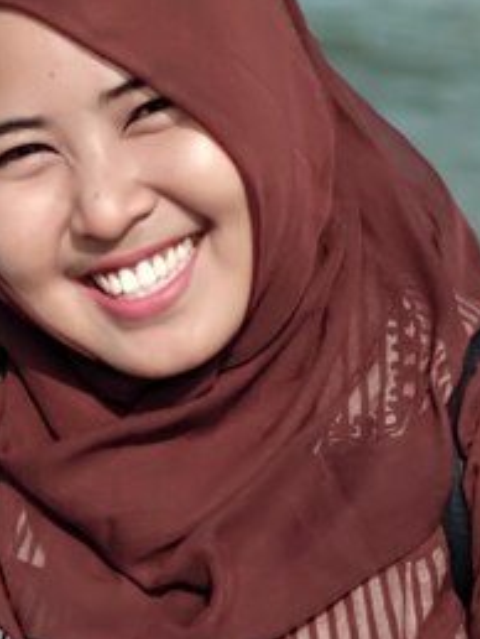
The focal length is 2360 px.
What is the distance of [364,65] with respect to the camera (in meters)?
14.0

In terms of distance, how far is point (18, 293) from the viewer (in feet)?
5.14

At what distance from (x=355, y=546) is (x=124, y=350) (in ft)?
0.65

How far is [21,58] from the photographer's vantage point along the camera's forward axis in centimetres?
152

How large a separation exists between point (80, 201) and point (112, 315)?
0.08 m

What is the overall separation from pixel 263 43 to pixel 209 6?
49 mm

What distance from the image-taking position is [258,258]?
1.54 m

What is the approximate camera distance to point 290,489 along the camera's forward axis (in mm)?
1556

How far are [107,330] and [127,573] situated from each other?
0.16 m

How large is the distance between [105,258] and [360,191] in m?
0.21

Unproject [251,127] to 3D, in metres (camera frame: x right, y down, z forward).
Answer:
(0.01, -0.12, 1.53)

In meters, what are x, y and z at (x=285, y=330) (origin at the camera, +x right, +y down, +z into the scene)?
(0.03, 0.01, 1.56)

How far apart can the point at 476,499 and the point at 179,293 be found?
0.77 feet

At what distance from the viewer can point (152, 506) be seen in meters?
1.55

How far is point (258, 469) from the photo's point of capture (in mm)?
1556

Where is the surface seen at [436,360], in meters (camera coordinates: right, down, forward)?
(0.13, 0.03, 1.55)

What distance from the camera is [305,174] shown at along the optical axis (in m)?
1.54

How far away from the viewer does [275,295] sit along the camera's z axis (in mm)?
1538
